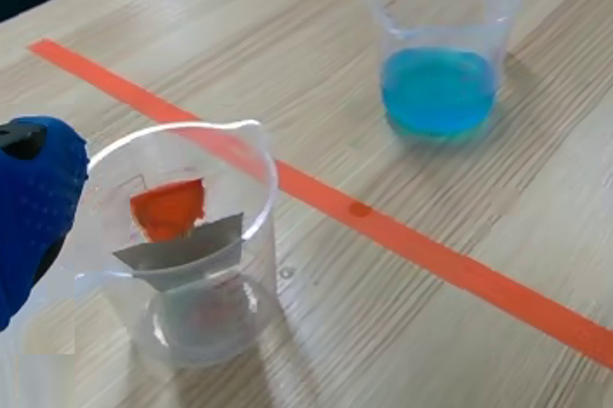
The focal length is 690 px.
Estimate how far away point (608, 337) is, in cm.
31.5
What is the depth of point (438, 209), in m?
0.392
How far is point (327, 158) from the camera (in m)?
0.435
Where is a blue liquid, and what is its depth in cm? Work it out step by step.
Location: (438, 91)
Endpoints: (382, 91), (495, 91)
Span in pixels = 495 - 382 = 113 px
Actual span: about 7.2 cm
Depth = focal length * actual span / span in pixels = 690 * 7.2 / 113 = 44.0 cm
